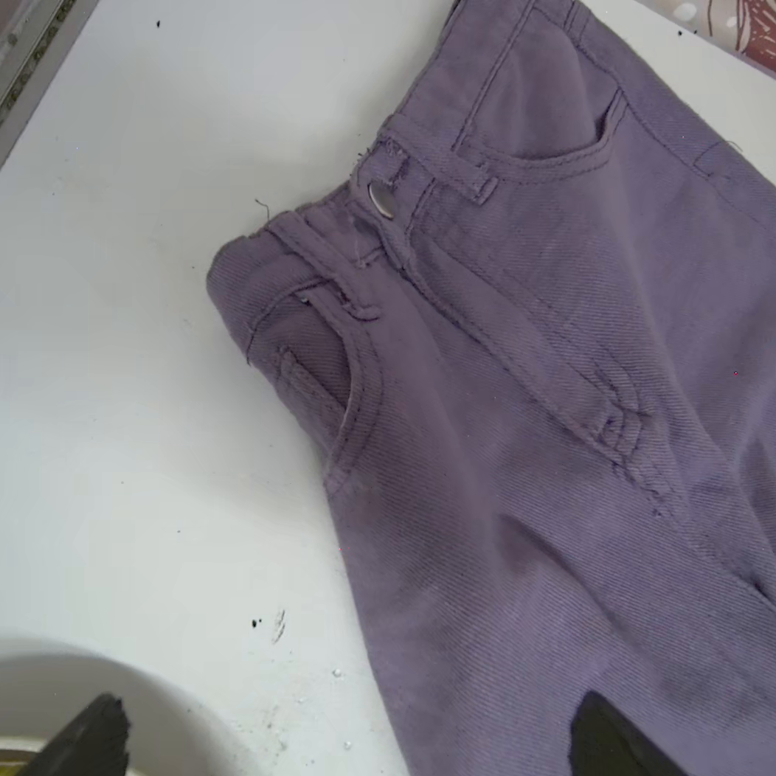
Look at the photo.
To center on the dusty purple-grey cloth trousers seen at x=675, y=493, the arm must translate right.
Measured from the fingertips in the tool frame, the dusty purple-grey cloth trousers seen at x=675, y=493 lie 134 mm right, 24 mm down and 108 mm forward.
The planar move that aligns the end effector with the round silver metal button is 15 mm right and 78 mm up.
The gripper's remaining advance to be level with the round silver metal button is 176 mm.
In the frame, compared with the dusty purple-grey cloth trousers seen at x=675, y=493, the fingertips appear lower.
